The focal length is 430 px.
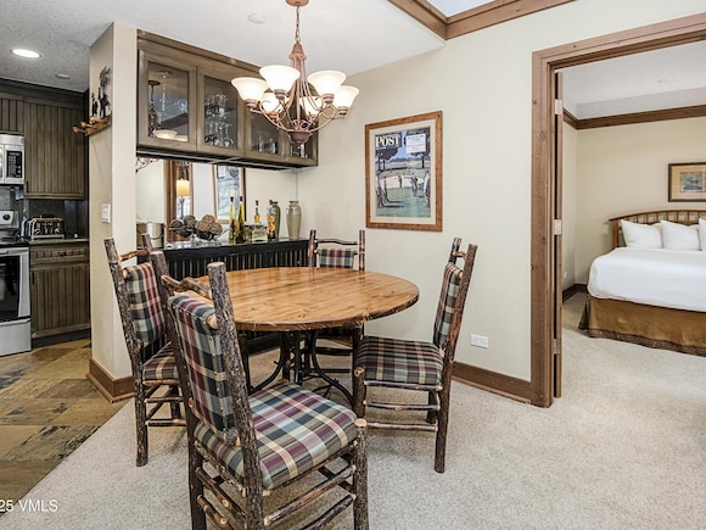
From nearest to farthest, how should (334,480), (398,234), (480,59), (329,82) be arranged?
(334,480), (329,82), (480,59), (398,234)

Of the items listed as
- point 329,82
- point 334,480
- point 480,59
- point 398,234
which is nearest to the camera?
point 334,480

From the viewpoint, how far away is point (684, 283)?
3.81 meters

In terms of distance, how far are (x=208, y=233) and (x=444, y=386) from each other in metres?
2.38

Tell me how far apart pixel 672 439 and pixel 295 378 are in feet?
7.01

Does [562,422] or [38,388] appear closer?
[562,422]

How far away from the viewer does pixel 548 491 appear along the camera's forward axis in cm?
190

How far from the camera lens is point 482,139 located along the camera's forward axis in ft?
9.90

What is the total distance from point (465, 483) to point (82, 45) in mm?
3750

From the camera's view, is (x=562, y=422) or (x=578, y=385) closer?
(x=562, y=422)

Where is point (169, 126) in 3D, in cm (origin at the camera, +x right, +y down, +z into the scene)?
(-132, -100, 312)

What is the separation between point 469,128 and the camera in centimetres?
308

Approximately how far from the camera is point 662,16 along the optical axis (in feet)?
7.44

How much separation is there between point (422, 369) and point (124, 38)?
276 cm

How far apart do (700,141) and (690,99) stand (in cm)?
62

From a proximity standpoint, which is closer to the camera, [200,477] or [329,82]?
[200,477]

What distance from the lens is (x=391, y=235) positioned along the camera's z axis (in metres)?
3.67

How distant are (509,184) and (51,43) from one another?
11.0 ft

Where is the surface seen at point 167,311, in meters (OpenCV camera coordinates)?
(-0.58, 0.14, 1.36)

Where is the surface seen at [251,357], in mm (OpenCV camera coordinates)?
(-879, 801, 3752)

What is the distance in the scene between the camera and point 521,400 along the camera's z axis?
285 centimetres

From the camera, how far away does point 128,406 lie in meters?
2.77

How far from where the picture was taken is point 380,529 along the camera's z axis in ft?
5.47
